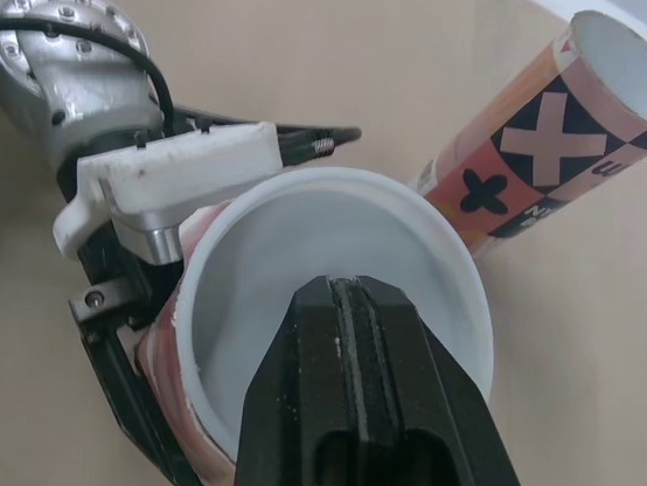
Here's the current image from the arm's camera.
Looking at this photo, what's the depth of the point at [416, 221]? about 10.2cm
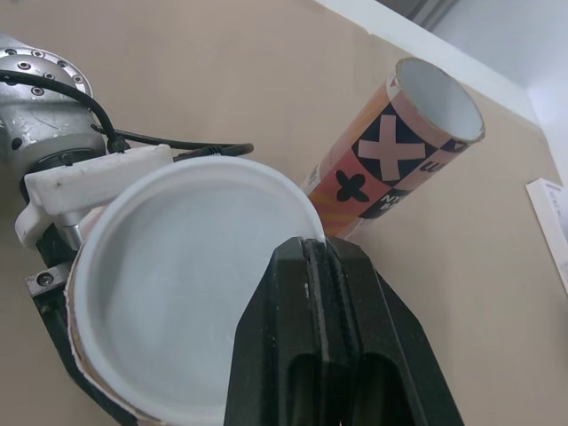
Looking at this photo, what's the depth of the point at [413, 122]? about 19.6cm
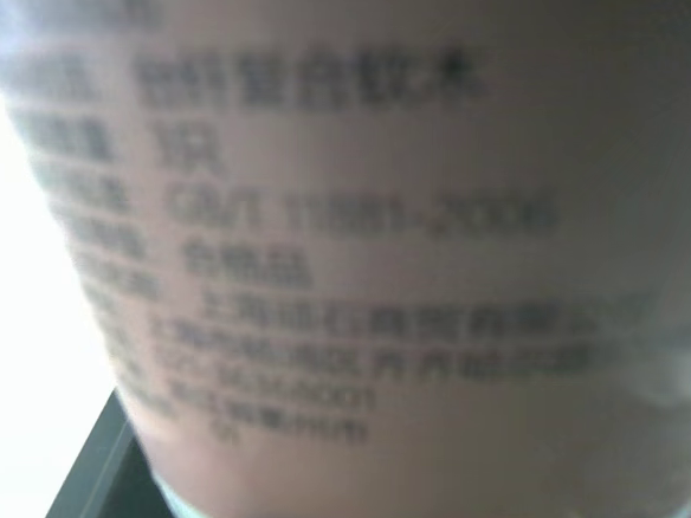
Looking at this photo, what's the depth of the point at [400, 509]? about 6.6cm
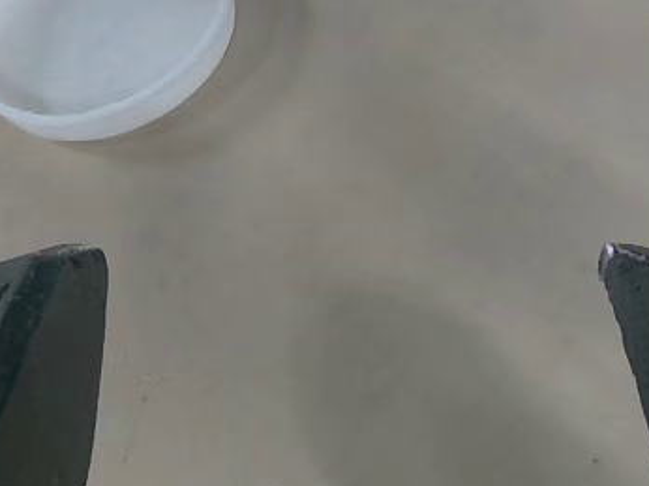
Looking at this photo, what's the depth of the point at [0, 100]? about 16.0cm
